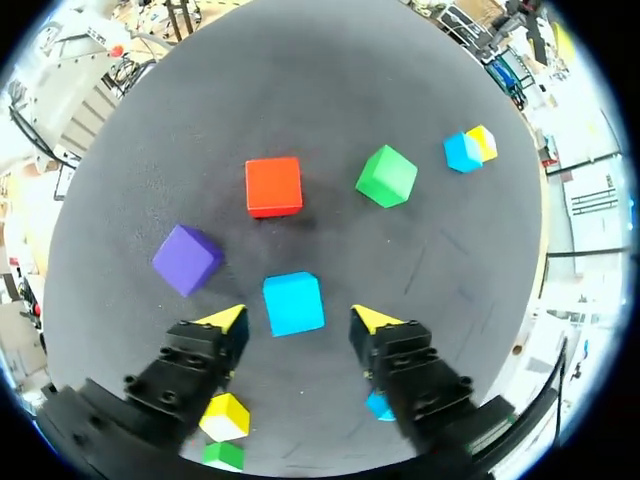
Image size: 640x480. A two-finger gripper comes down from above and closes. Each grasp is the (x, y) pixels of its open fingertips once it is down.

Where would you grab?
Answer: [[232, 195], [312, 191]]

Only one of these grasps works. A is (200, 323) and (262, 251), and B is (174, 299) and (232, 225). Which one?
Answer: B

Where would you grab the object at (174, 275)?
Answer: [[168, 233], [225, 285]]

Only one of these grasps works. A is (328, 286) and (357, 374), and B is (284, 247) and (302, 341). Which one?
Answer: B

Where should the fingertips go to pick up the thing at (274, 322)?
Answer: [[251, 304], [330, 289]]

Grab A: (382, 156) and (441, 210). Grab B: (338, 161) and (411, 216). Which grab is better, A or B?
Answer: B

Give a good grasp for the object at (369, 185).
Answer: [[359, 135], [407, 227]]

